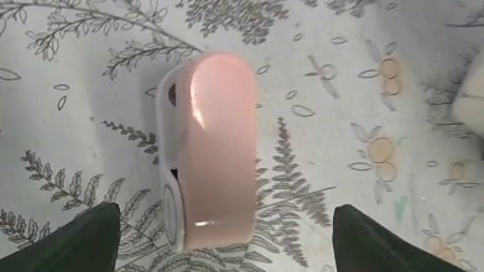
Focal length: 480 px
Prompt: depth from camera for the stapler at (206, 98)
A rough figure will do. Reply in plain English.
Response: 6 in or so.

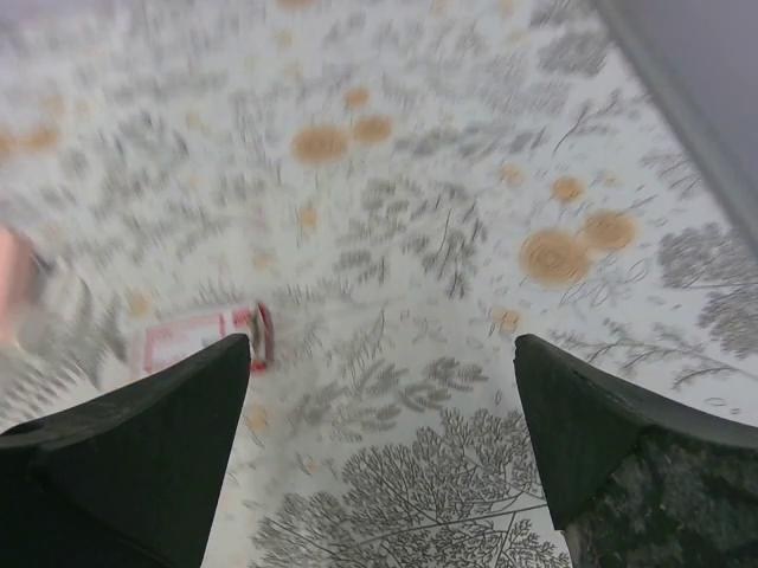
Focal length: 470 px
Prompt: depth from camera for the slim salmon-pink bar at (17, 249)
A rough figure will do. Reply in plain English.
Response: 10 in or so.

